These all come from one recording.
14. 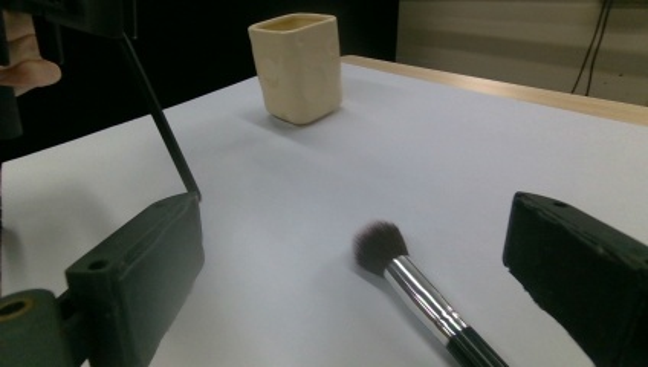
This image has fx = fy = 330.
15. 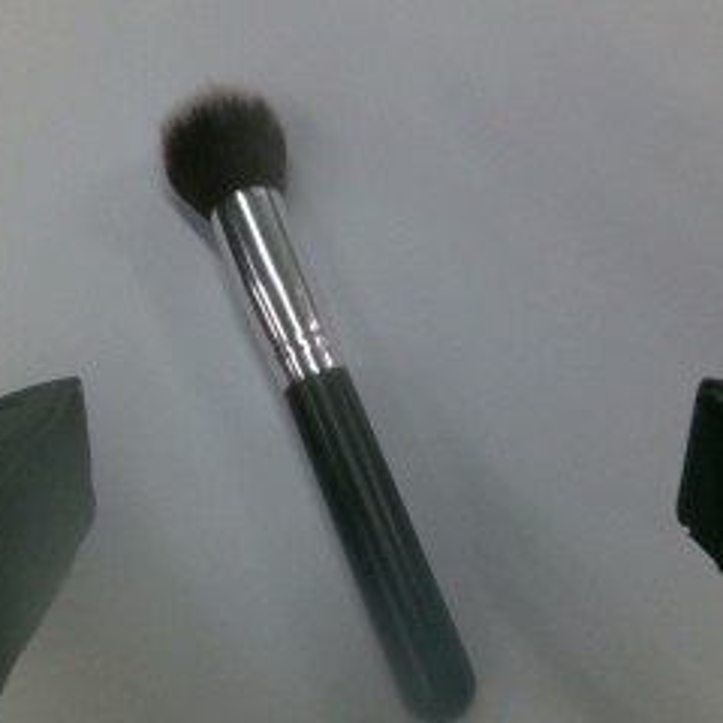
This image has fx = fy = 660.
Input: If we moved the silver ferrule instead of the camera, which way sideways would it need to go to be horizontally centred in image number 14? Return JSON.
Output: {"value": "left"}
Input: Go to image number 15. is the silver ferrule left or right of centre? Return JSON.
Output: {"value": "left"}
